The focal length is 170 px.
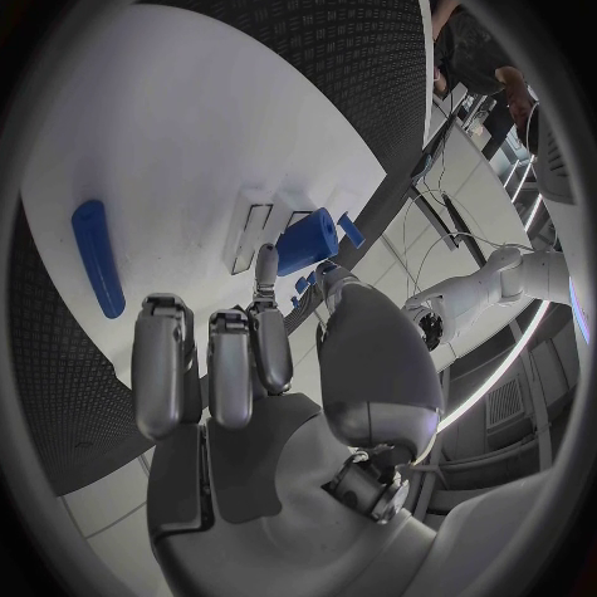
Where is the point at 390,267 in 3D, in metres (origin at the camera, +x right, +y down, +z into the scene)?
(0.897, -0.245, 1.508)

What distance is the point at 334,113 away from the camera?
0.315 feet

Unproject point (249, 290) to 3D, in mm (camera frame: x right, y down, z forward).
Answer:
(-60, -7, 202)

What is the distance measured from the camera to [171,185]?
5.9 centimetres

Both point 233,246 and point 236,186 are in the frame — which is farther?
point 233,246

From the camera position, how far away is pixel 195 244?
96 millimetres

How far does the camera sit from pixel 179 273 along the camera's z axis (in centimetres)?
9.9

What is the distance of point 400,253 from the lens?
4.715 feet

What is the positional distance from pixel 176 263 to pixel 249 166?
6.8 centimetres

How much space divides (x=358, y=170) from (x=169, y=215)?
0.669ft

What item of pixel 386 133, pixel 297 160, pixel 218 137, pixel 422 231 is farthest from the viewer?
pixel 422 231

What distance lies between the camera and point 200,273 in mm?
117

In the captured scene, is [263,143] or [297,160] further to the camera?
[297,160]

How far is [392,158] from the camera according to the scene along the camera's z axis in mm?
239

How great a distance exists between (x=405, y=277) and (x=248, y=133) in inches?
67.36

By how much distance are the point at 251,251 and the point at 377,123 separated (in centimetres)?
17.8

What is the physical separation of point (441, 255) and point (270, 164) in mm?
1698

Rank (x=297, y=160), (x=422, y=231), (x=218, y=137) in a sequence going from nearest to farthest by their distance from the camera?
(x=218, y=137) → (x=297, y=160) → (x=422, y=231)

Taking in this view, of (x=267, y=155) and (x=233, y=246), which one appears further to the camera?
(x=233, y=246)

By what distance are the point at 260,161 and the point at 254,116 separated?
0.025 meters

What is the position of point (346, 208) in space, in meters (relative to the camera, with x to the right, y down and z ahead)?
(0.071, -0.107, 0.232)

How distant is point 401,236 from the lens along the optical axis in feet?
4.549

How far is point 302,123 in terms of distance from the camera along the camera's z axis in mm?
87
